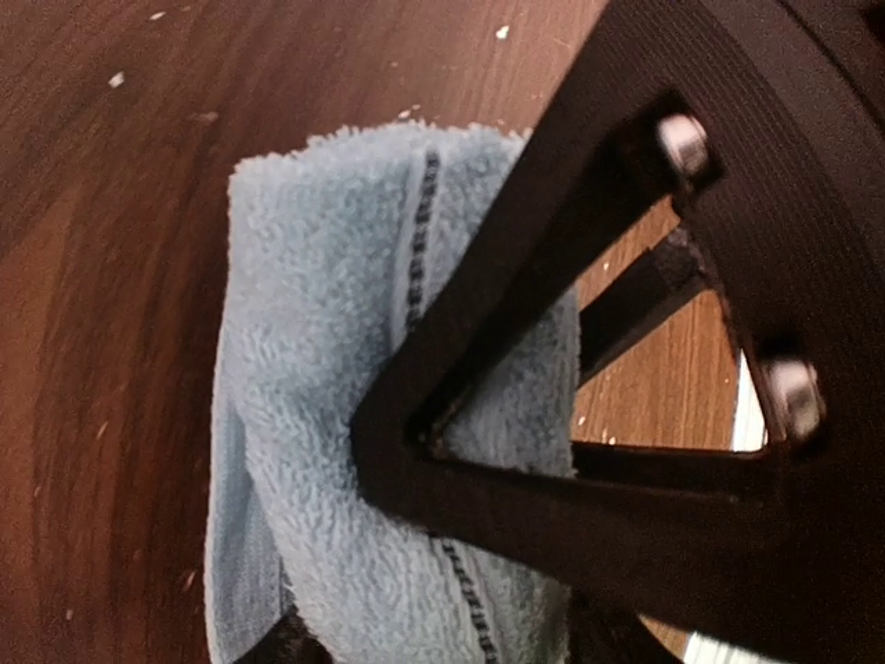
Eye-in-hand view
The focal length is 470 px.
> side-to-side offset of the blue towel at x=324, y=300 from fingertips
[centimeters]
left: 2.0
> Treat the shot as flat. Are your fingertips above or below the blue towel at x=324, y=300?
below
